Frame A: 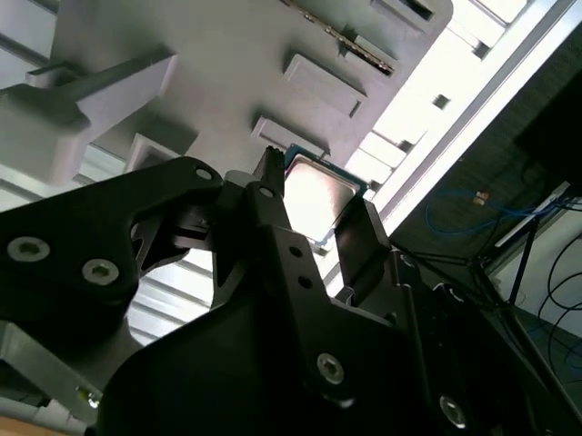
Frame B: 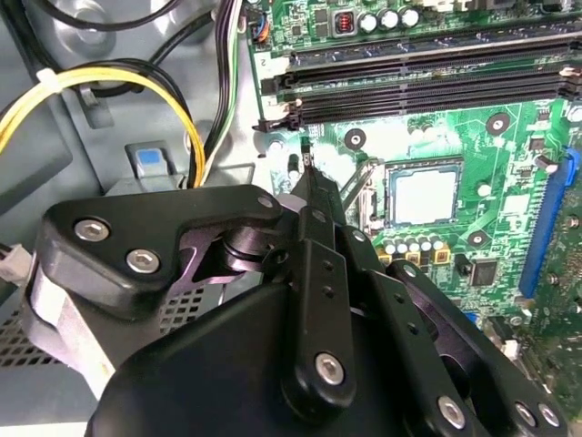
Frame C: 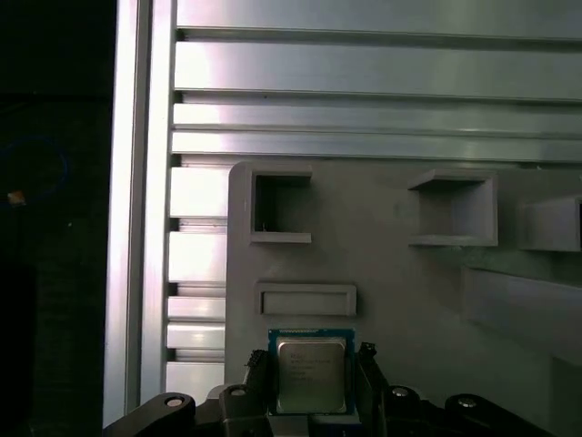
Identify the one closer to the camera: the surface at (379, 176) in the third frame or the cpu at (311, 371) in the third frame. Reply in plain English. Comparing how far the surface at (379, 176) in the third frame and the cpu at (311, 371) in the third frame are from the camera, the nearer is the cpu at (311, 371) in the third frame.
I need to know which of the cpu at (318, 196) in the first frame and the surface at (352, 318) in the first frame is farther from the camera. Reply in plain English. Depth comparison of the cpu at (318, 196) in the first frame and the surface at (352, 318) in the first frame: the farther is the cpu at (318, 196) in the first frame.
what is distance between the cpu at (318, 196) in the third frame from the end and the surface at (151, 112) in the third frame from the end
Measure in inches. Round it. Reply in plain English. The Euclidean distance from the cpu at (318, 196) in the third frame from the end to the surface at (151, 112) in the third frame from the end measures 7 inches.
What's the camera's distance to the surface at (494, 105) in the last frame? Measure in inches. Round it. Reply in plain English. Measured from the camera, the surface at (494, 105) in the last frame is 9 inches away.
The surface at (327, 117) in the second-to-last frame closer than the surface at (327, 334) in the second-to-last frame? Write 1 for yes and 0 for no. 0
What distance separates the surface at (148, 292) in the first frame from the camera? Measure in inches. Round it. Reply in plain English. The estimated depth of the surface at (148, 292) in the first frame from the camera is 15 inches.
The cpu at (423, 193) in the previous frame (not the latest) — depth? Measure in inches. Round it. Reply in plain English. The depth of the cpu at (423, 193) in the previous frame (not the latest) is 8 inches.
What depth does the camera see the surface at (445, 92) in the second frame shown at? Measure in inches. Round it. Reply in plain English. Relative to the camera, the surface at (445, 92) in the second frame shown sits at a depth of 7 inches.
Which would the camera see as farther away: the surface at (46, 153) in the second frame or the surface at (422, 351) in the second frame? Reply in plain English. Between the surface at (46, 153) in the second frame and the surface at (422, 351) in the second frame, the more distant from the lens is the surface at (46, 153) in the second frame.
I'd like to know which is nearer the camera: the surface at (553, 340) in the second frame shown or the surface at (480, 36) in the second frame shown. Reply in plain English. Measured from the camera, the closer of the surface at (553, 340) in the second frame shown and the surface at (480, 36) in the second frame shown is the surface at (480, 36) in the second frame shown.
